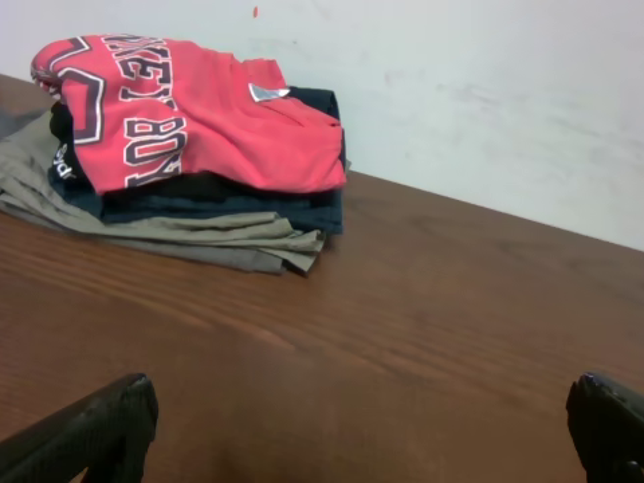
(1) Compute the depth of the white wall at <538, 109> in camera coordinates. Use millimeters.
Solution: 534 mm.
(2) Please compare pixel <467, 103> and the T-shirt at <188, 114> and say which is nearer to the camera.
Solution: The T-shirt at <188, 114>.
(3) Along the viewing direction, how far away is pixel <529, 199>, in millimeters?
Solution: 594 mm.
